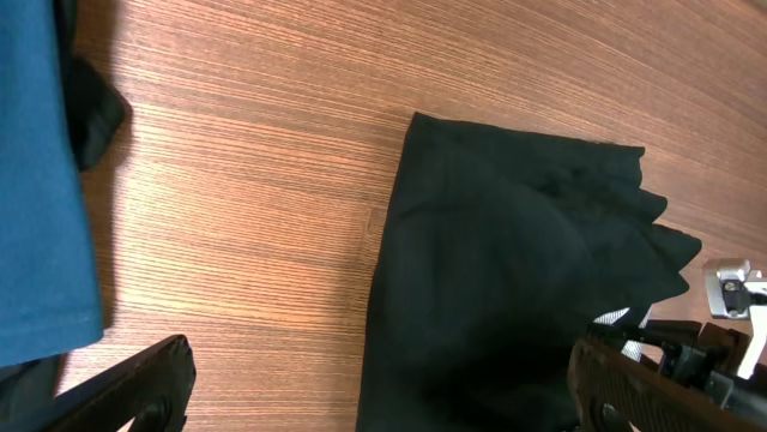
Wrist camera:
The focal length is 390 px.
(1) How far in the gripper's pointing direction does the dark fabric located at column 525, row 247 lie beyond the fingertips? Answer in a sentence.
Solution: Counting only the direction the gripper points, the dark fabric located at column 525, row 247 is ahead of the jaw tips by 21.2 centimetres.
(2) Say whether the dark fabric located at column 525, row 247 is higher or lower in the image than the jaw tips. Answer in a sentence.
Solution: In the image, the dark fabric located at column 525, row 247 appears higher than the jaw tips.
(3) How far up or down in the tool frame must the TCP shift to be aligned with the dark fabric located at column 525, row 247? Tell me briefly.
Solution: Move 9.5 centimetres down.
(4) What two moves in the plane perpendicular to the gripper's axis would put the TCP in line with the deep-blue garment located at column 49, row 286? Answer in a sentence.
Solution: It's 19.4 centimetres left and 6.3 centimetres down in the gripper's frame.
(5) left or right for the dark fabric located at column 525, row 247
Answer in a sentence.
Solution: The dark fabric located at column 525, row 247 lies to the gripper's right.
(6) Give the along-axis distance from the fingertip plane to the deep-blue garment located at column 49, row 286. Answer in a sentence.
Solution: Along the tool axis, the deep-blue garment located at column 49, row 286 sits beyond the tool tip by 11.2 centimetres.
